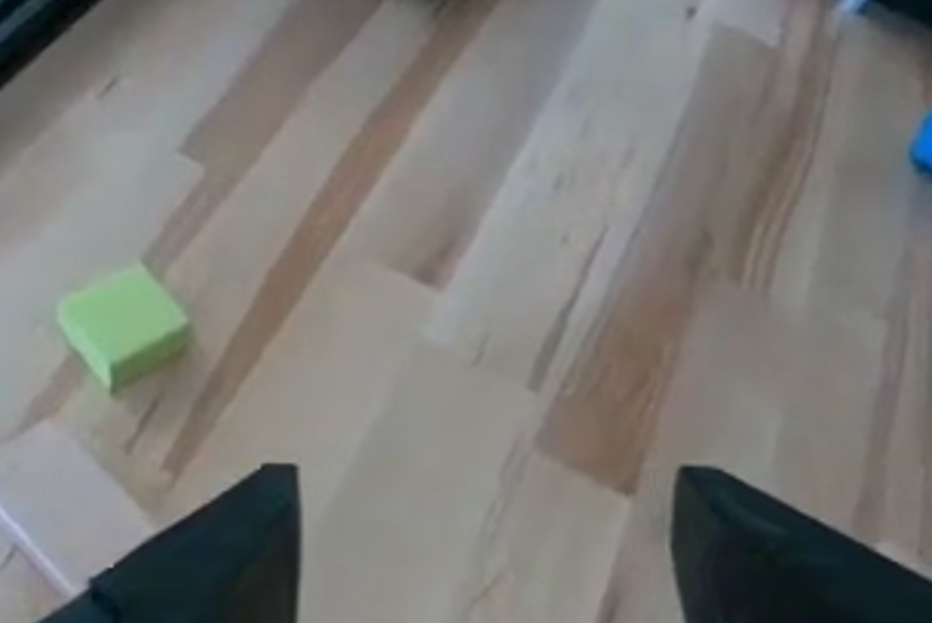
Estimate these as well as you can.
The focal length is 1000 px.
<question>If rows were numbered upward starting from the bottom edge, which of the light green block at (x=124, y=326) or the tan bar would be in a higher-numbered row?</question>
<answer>the light green block</answer>
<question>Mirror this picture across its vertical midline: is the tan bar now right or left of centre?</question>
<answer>right</answer>
